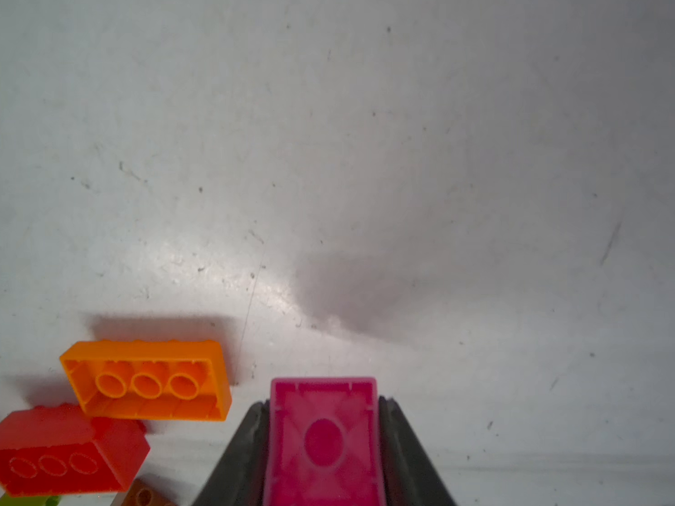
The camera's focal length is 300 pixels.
Prompt: Identify whichever of the pink brick @ [322, 446] and pixel [554, 464] lies farther from the camera.
Response: Pixel [554, 464].

Prompt: Using depth, how far is pixel [554, 464] from the pink brick @ [322, 446]?
Response: 0.133 m.

Prompt: Estimate depth: pixel [506, 221].
Response: 0.108 m.

Prompt: distance camera pixel [329, 288]
Response: 0.120 m.

Prompt: Range to pixel [254, 324]?
Response: 0.126 m.

Prompt: Report the depth value at pixel [291, 124].
Response: 0.098 m.

